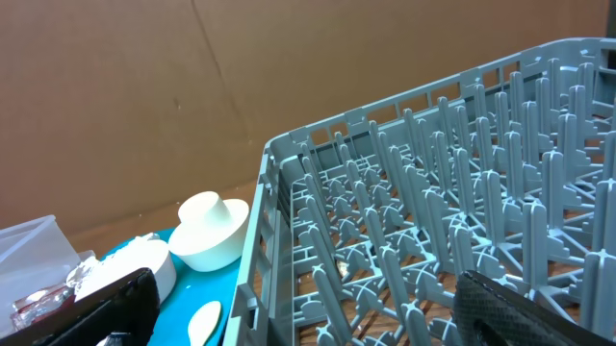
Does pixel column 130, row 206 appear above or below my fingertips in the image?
above

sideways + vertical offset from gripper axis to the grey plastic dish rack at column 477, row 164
22.6 centimeters to the right, 9.1 centimeters down

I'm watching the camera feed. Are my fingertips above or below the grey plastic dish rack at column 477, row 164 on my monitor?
below

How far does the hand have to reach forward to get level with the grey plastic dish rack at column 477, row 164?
roughly 30.7 centimeters

